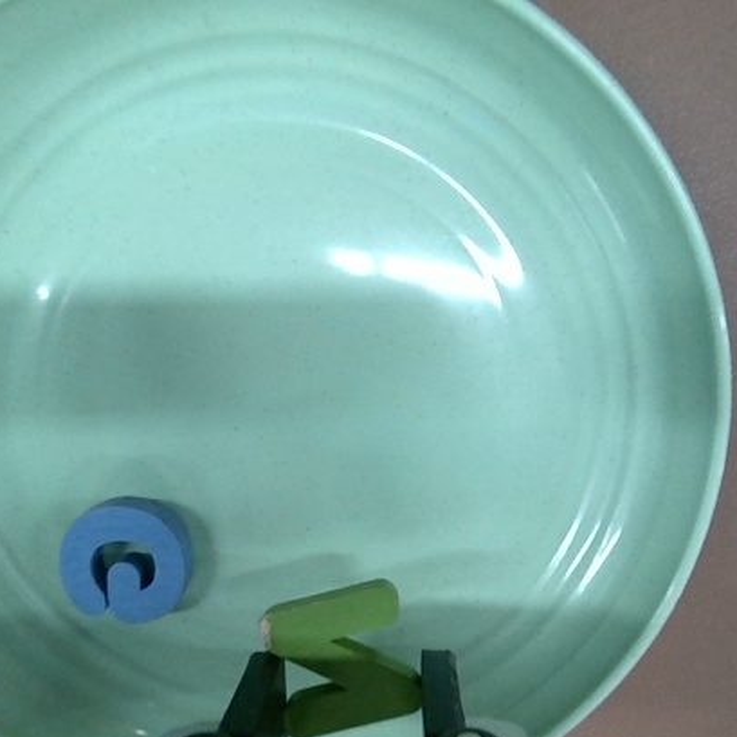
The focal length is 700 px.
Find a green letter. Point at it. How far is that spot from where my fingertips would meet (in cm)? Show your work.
Where the fingertips would meet: at (351, 689), depth ≈ 16.4 cm
Green letter: at (339, 656), depth ≈ 15.1 cm
Forward = object depth - fingertip depth = 15.1 - 16.4 = -1.3 cm
Right of the fingertips ≈ -0.2 cm
Down from the fingertips ≈ -1.2 cm
Straight-line distance = sqrt(forward^2 + right^2 + down^2) = sqrt((-1.3)^2 + (-0.2)^2 + (-1.2)^2) = 1.8 cm
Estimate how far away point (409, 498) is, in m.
0.175
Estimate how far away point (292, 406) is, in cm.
17.0
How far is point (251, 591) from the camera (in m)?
0.178
